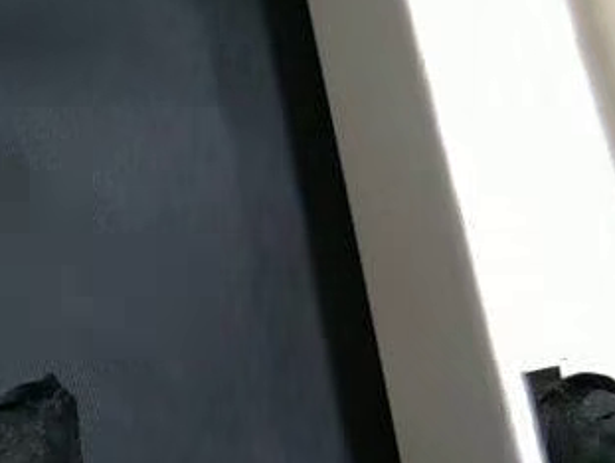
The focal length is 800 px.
When the spot at pixel (20, 50) and the spot at pixel (602, 186) are compared by distance to the camera, the closer is the spot at pixel (20, 50).
The camera's distance to the spot at pixel (192, 26) is greater than its distance to the spot at pixel (80, 370) by forty-nine millimetres.
Measured in 3D, the distance from the spot at pixel (602, 186) to the spot at pixel (542, 438) is one hundred thirty-six millimetres.
The estimated depth of the spot at pixel (105, 153) from the camera is one hundred seventy-one millimetres.
Between the spot at pixel (20, 50) and the spot at pixel (80, 370), the distance is seventy-five millimetres.
